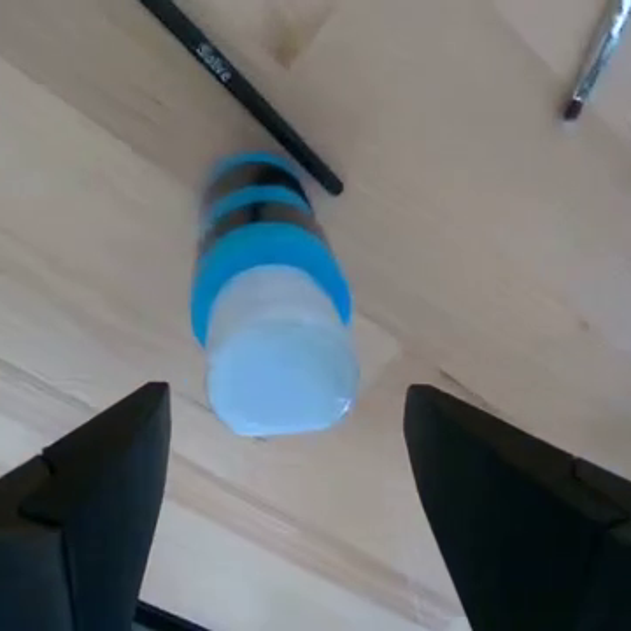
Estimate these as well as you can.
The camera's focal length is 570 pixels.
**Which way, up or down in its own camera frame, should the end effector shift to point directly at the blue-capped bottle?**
up

